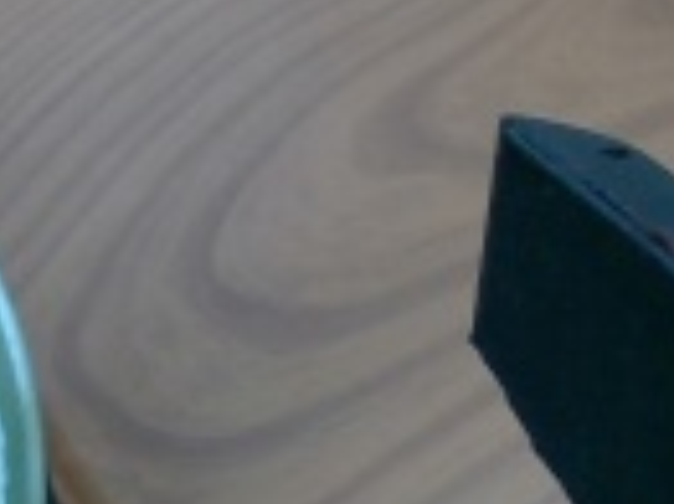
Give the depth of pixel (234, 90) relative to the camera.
Around 22.5 cm.
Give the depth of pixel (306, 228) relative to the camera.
Around 21.9 cm.
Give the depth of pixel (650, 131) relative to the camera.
Around 25.1 cm.
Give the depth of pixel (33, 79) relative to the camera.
Around 21.1 cm.
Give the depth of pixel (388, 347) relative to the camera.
Around 21.6 cm.
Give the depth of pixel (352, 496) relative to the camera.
Around 20.4 cm.
